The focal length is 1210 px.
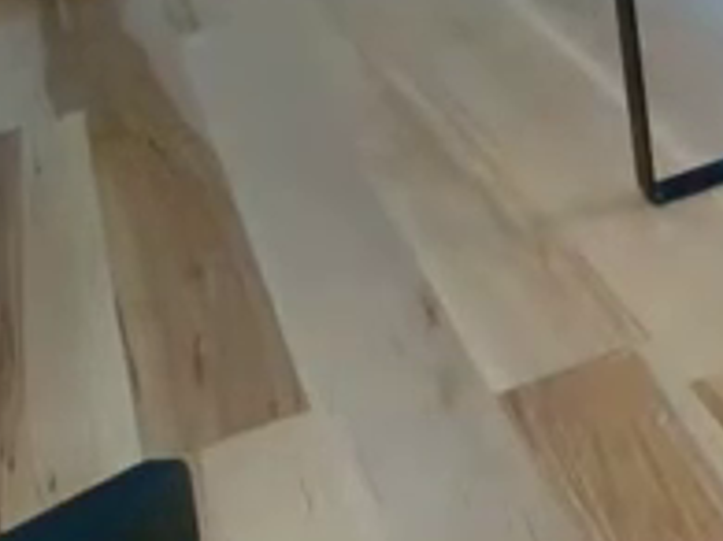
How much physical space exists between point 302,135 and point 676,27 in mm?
149

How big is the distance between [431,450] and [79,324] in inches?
5.25

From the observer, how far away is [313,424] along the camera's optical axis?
312 millimetres

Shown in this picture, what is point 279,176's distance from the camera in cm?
42.6

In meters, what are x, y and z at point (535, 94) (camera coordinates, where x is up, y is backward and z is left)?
(0.064, -0.436, -0.064)

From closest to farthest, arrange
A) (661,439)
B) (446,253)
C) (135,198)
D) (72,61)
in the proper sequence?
(661,439), (446,253), (135,198), (72,61)

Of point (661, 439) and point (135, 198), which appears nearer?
point (661, 439)

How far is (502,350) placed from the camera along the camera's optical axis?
1.049 ft

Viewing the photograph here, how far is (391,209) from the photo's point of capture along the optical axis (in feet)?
1.283

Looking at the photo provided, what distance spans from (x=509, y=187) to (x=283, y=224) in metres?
0.074

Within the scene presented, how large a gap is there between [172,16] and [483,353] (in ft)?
1.027

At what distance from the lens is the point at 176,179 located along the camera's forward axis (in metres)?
0.440

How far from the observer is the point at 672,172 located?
14.65 inches

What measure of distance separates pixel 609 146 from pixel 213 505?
182 millimetres

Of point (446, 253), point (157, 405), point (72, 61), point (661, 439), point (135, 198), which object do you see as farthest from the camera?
point (72, 61)

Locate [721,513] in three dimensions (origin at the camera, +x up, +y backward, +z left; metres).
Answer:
(-0.053, -0.254, -0.079)

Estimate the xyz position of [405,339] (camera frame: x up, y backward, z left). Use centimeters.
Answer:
(-1.9, -33.3, -1.3)

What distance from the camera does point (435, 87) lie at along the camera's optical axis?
459mm

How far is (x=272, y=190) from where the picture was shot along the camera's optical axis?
42.0cm

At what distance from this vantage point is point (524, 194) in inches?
15.04

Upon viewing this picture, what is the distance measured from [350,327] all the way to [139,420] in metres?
0.062

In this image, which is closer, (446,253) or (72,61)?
(446,253)
